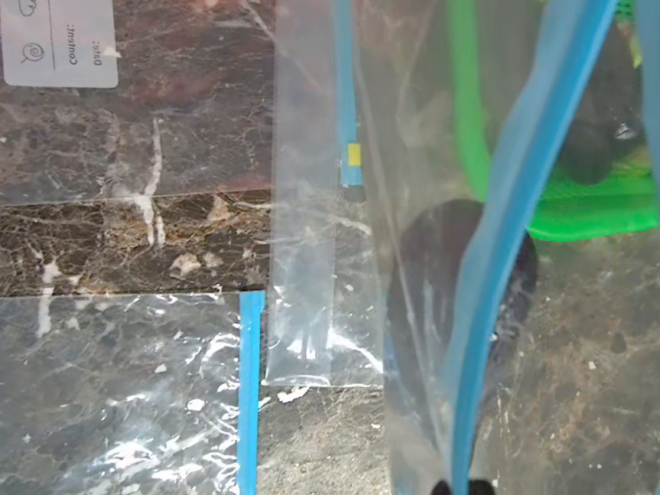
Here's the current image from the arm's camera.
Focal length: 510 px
Tell me how far into the scene the point at (x=222, y=351) sits, measured from the camera.
Answer: 13.9 inches
I want to know how far the point at (x=34, y=56) is from the camera.
Answer: 13.1 inches
How far into the scene is the point at (x=37, y=355), counting from the camera?
Answer: 13.5 inches
Depth of the point at (x=192, y=262) from the viewer?
Answer: 13.7 inches
how far away is the point at (x=37, y=355) from the point at (x=150, y=56)
Answer: 6.8 inches
Depth of the point at (x=290, y=258) from the viewer?
Answer: 14.0 inches
what's the real distance the point at (x=290, y=258) to the point at (x=192, y=262)
Answer: 2.3 inches
depth from camera for the point at (x=158, y=342)
Answer: 13.8 inches
